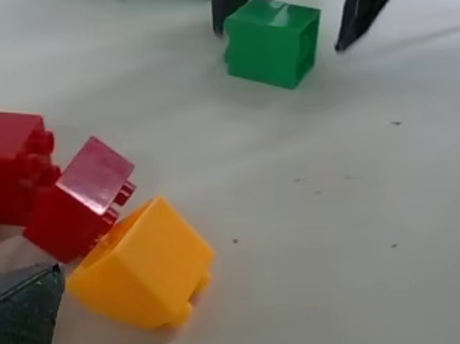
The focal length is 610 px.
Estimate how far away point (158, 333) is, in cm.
18.1
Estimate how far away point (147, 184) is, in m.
0.242
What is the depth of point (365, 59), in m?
0.333
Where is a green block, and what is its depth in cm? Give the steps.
Location: (273, 40)
Endpoints: (225, 33), (315, 51)
Apparent size = √((315 − 225)² + (51 − 33)²) = 92 px
Actual size ≈ 4.6 cm
Depth = focal length × actual size / apparent size = 610 × 4.6 / 92 = 30.5 cm
